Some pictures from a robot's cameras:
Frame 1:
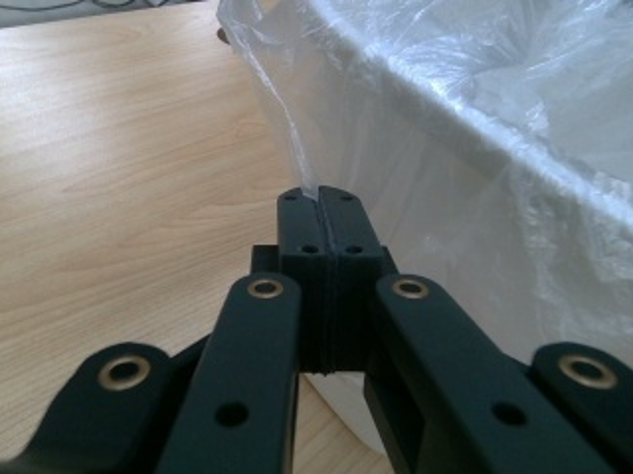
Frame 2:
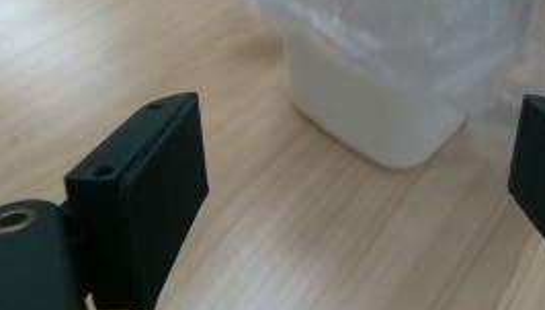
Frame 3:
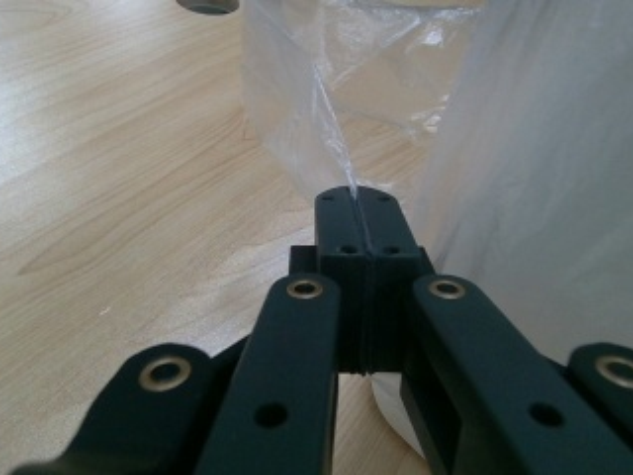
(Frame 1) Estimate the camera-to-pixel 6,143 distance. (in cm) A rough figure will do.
26
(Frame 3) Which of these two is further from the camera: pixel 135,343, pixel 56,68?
pixel 56,68
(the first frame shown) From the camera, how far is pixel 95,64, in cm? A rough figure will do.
34
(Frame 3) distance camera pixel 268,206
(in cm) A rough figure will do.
21
